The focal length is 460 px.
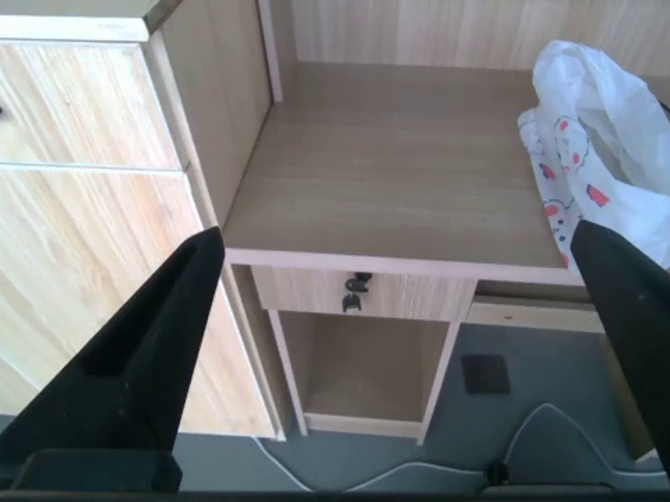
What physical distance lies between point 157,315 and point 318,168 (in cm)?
50.4

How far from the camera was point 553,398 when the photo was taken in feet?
3.214

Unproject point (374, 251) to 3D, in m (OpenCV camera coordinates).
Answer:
(0.043, 0.001, 0.492)

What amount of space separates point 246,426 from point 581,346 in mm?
778

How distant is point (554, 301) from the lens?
54.6 centimetres

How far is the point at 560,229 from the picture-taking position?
1.568ft

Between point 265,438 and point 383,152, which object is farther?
point 265,438

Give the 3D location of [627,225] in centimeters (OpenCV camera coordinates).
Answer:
(25.8, -2.3, 39.3)

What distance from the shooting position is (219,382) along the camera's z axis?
2.417ft

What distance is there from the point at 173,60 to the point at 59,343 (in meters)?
0.507

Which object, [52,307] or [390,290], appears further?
[52,307]

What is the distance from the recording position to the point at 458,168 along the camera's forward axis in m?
0.579

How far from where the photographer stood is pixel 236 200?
551mm

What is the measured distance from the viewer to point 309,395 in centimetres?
91.5

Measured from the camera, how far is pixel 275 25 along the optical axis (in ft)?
2.057

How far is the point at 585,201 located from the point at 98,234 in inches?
19.51

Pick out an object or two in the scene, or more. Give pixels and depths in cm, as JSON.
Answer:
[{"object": "bag", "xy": [605, 140], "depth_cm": 55.2}]

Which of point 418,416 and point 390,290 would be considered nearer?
point 390,290
